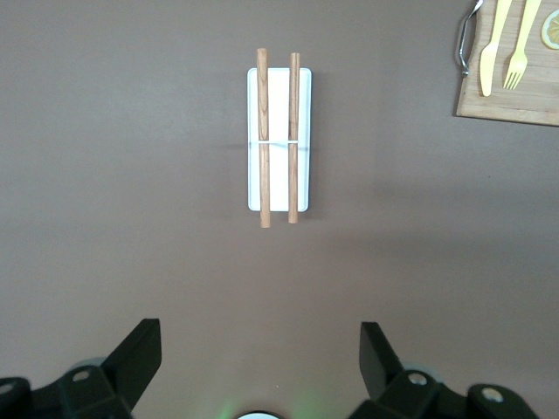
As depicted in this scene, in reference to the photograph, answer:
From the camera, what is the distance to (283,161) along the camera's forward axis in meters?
0.53

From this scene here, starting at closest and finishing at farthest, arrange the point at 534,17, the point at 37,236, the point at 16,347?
1. the point at 534,17
2. the point at 37,236
3. the point at 16,347

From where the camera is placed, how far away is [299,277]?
0.64 metres

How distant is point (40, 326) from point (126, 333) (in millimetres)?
174

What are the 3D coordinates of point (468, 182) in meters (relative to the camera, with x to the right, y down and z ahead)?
(0.328, -0.055, 0.593)

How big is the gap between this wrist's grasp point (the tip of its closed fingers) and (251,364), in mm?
566

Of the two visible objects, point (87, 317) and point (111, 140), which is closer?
point (111, 140)

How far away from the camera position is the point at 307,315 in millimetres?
650

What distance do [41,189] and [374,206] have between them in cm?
61.0

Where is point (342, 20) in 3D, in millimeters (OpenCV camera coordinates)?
(99, -315, 549)

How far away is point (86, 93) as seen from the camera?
583 millimetres

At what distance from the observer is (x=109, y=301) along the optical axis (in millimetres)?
658

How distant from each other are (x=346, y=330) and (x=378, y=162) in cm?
32.4

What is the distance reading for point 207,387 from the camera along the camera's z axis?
688 mm

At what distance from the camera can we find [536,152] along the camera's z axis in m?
0.58

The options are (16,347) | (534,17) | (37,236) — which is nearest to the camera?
(534,17)

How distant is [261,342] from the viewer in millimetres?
664

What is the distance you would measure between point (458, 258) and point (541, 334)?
0.753 ft

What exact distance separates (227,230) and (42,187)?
350 mm

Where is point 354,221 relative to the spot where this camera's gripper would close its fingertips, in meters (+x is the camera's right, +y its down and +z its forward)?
(0.140, -0.048, 0.449)

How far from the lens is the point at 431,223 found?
1.999 ft

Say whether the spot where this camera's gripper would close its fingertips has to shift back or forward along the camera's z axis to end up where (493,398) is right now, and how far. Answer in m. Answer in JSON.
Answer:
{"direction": "back", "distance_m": 0.071}

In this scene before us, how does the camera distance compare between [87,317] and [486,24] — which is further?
[87,317]

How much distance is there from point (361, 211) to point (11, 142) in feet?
2.10

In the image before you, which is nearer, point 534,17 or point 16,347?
point 534,17

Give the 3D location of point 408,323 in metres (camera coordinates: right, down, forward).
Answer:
(0.242, 0.212, 0.647)

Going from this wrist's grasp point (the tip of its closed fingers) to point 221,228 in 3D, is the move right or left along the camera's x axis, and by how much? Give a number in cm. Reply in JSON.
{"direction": "left", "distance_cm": 10.1}
